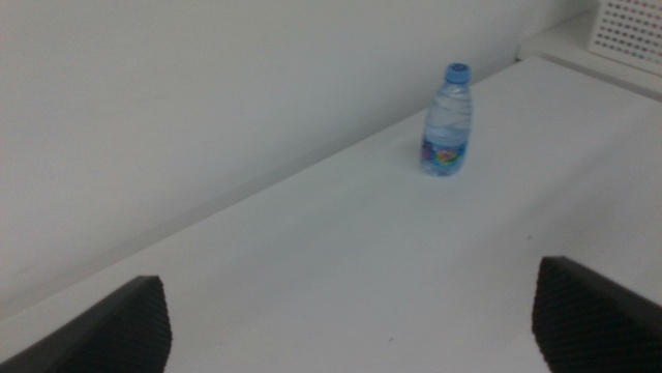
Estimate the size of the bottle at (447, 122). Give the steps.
Real size ≈ 16.5 cm
Edge pixels: (439, 175), (458, 63)
Size in pixels = √((458 − 439)² + (175 − 63)²) = 114 px
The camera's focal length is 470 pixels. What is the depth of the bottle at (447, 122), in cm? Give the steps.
Distance = focal length × real size ÷ size in pixels = 470 × 16.5 ÷ 114 = 68.0 cm
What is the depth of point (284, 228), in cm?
64.4
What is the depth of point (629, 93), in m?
0.858
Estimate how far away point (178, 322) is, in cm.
54.6
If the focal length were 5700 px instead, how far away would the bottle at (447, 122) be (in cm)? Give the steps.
Distance = focal length × real size ÷ size in pixels = 5700 × 16.5 ÷ 114 = 825.0 cm
